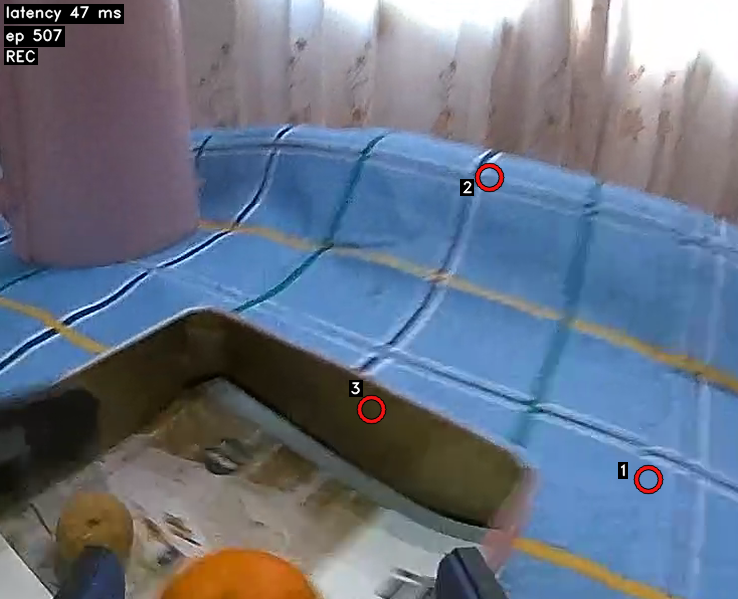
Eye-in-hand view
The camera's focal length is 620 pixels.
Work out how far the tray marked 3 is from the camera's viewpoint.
About 207 millimeters
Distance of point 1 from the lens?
About 231 millimeters
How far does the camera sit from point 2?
About 387 millimeters
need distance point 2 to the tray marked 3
About 227 millimeters
